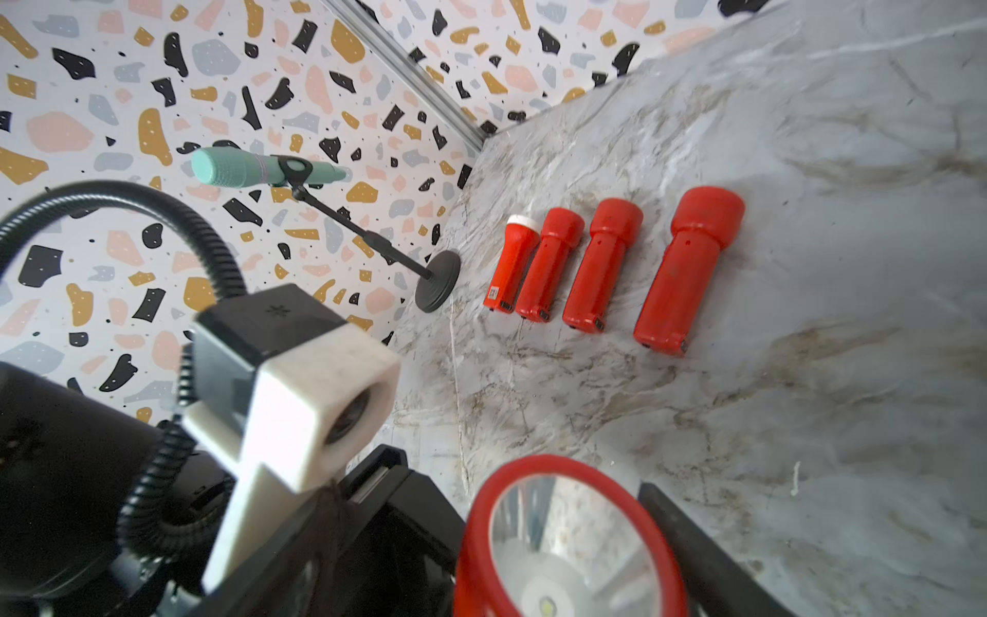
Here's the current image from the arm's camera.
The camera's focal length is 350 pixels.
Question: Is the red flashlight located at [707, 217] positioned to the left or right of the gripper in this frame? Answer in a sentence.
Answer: Relative to my fingers, the red flashlight located at [707, 217] is on my right.

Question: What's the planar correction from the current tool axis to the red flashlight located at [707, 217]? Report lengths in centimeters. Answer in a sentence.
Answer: To center the red flashlight located at [707, 217] on the tool axis, the gripper moves 16.2 centimeters to the right and 2.9 centimeters up.

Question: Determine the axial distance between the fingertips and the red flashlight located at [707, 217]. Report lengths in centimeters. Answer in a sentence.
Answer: Moving straight along its axis, the tool tip reaches the level of the red flashlight located at [707, 217] after 19.6 centimeters.

